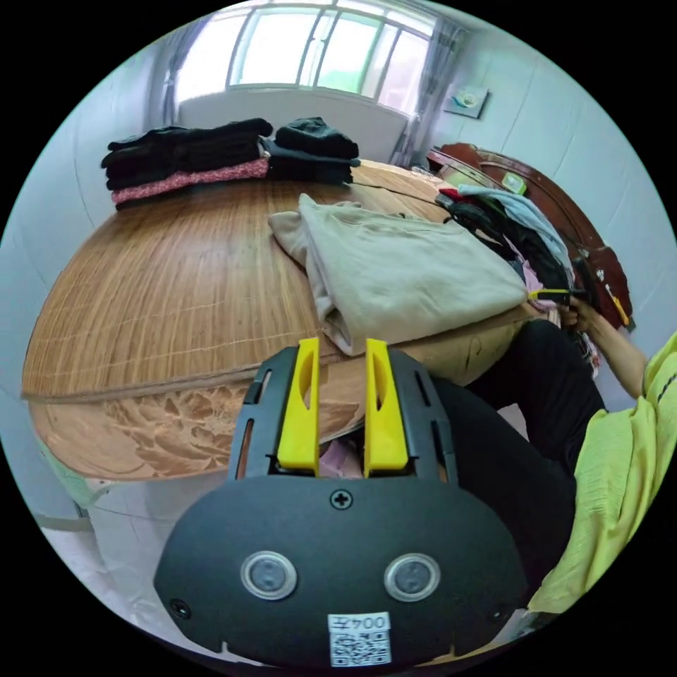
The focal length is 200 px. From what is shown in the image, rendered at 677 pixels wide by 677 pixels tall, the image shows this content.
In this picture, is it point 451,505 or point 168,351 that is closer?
point 451,505

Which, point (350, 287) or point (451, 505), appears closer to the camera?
point (451, 505)

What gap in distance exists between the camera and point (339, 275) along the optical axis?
28.5cm

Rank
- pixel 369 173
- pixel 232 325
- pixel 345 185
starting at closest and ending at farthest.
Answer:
pixel 232 325
pixel 345 185
pixel 369 173

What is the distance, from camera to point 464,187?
846 millimetres

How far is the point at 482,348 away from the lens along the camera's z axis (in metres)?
0.400

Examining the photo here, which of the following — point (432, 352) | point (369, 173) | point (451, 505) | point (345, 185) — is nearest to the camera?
point (451, 505)

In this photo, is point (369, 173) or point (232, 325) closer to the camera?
point (232, 325)

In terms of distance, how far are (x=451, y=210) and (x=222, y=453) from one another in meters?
1.425

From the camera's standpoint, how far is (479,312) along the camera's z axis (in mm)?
371

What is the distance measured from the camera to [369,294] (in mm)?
293

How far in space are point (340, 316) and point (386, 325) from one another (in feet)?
0.223

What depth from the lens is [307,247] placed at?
0.316 meters

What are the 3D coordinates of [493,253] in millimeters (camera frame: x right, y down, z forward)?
(545, -327, 536)

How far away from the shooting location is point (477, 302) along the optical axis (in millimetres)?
378

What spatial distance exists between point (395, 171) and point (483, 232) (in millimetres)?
1209

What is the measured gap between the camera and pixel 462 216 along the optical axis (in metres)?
0.813

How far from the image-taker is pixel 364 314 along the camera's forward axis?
272 millimetres

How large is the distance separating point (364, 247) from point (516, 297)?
48.5 centimetres

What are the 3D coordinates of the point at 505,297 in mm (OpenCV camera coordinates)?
(452, -133, 425)

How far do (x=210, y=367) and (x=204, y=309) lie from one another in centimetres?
10.3

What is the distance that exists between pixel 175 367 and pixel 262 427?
0.233m

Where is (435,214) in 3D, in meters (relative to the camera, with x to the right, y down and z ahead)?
(0.484, -0.667, 0.817)
